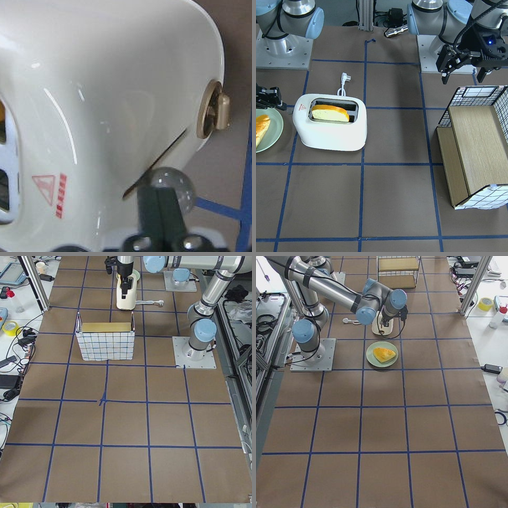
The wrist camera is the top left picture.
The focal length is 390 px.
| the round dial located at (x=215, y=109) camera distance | 25.0 centimetres |
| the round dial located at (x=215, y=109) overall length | 3.6 centimetres |
